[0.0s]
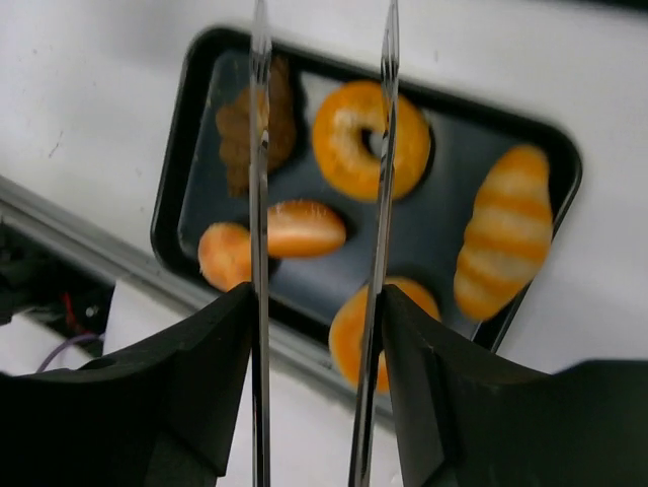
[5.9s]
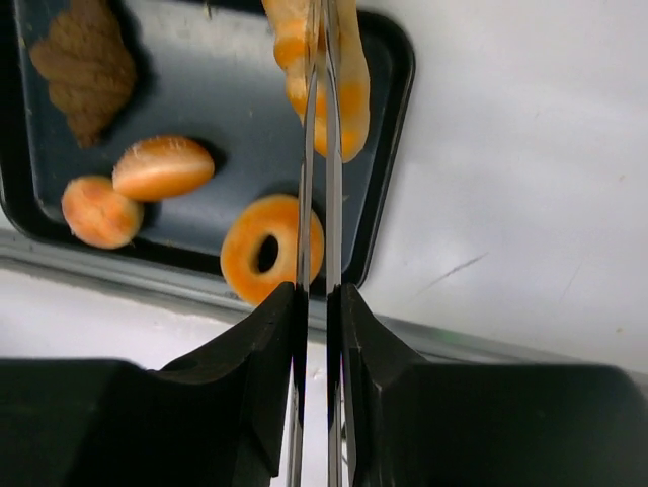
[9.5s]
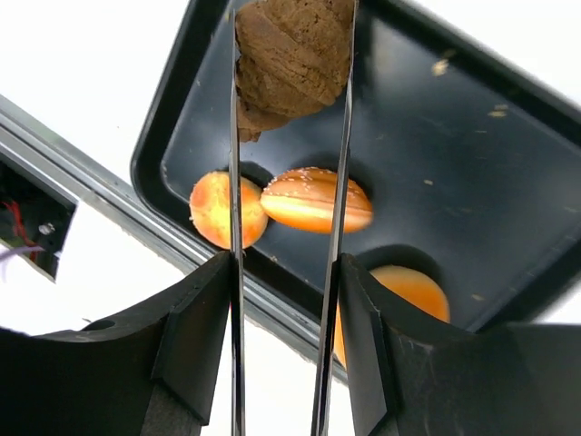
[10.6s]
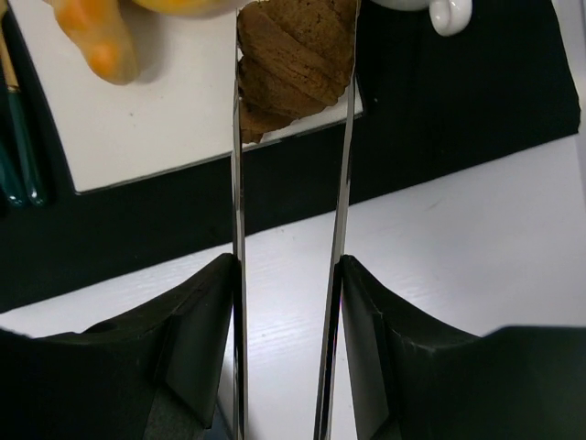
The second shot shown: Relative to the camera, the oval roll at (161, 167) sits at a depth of 30.5 cm.
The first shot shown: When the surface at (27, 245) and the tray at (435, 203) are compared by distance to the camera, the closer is the tray at (435, 203).
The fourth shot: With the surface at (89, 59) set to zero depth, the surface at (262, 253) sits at 6.9 cm.
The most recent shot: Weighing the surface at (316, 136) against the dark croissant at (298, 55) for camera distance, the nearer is the dark croissant at (298, 55).
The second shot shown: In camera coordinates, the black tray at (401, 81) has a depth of 29.7 cm.
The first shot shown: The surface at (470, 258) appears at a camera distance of 29.2 cm.
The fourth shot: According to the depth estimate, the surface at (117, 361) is 5.5 cm from the camera.
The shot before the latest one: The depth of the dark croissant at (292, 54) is 19.0 cm.
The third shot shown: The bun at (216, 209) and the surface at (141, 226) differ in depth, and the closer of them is the bun at (216, 209).
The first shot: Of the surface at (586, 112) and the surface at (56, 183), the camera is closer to the surface at (586, 112).
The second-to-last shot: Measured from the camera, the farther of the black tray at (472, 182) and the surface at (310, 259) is the surface at (310, 259).
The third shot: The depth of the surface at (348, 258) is 13.7 cm.
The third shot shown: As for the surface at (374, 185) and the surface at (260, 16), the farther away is the surface at (374, 185).
